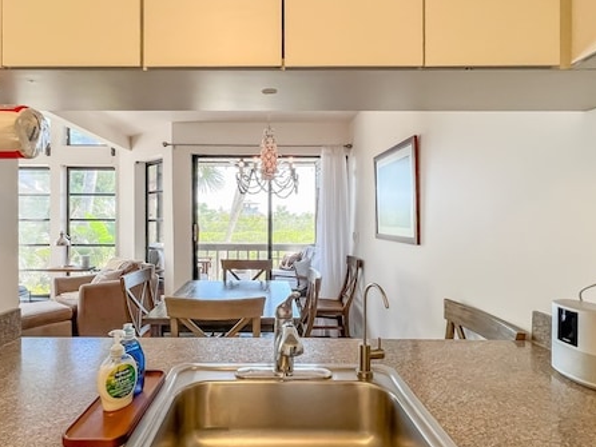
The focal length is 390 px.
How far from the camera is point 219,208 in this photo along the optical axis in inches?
200

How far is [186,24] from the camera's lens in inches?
33.7

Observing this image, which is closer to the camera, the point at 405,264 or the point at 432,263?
the point at 432,263

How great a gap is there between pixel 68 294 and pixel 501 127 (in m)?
4.69

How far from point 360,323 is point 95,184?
4.33m

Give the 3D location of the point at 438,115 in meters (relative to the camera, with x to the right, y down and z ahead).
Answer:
(0.76, -0.59, 2.25)

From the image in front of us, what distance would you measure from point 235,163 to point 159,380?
373 cm

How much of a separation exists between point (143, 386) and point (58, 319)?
3076 millimetres

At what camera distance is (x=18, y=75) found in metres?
0.88

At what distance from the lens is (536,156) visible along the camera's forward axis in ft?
4.63

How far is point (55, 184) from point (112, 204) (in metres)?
0.85

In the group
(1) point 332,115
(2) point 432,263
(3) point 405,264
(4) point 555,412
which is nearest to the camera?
(4) point 555,412

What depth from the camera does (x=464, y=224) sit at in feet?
6.32

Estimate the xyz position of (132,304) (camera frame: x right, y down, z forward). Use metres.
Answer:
(-1.17, 0.58, 2.65)

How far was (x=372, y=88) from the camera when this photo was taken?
3.43 ft

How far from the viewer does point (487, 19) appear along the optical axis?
0.90 metres

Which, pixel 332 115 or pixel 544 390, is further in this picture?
pixel 332 115

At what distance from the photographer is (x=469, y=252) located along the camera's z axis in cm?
187

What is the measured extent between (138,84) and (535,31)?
0.91 meters

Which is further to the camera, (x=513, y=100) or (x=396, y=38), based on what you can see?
(x=513, y=100)

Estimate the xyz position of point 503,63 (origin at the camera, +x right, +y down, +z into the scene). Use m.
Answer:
(0.44, -0.35, 0.91)

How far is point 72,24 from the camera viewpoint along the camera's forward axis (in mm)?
835

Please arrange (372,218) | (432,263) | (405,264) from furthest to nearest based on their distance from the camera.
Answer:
(372,218) → (405,264) → (432,263)
